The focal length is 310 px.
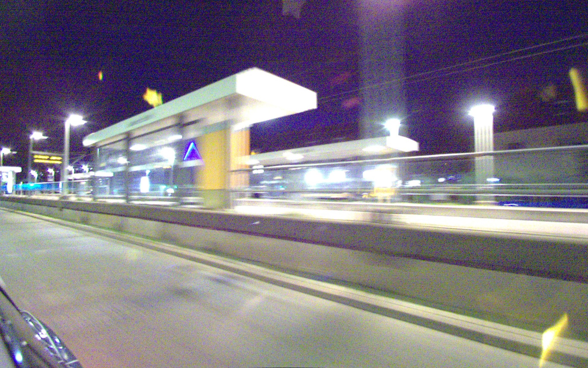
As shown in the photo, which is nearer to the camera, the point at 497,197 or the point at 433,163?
the point at 497,197

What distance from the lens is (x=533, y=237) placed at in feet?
10.0

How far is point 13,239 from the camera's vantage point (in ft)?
29.4

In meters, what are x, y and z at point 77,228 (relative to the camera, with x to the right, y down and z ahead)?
(-7.98, 1.66, 11.52)

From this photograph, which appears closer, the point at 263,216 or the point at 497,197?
the point at 263,216

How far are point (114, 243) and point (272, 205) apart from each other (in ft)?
22.1

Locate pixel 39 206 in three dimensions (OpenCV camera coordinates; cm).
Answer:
(-1501, 136, 1833)

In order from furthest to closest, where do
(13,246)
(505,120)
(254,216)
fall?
(505,120)
(13,246)
(254,216)

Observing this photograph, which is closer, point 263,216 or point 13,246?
point 263,216

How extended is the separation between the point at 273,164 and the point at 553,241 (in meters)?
4.16

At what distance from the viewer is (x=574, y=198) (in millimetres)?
13715

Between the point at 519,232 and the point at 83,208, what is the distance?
14445 millimetres

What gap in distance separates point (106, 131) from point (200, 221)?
7.49m

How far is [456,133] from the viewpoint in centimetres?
4734

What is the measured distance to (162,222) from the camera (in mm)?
8455

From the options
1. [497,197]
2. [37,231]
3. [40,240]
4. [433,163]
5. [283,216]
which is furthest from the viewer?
[433,163]

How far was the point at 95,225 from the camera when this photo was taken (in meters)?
11.5

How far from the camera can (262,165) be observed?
19.9 feet

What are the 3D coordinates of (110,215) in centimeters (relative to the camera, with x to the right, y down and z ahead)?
(-644, 115, 1100)

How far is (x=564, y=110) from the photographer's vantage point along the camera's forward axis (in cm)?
2197

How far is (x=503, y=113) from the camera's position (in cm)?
2510

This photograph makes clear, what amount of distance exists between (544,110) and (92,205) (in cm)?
2975

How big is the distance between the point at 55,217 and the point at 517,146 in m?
18.3
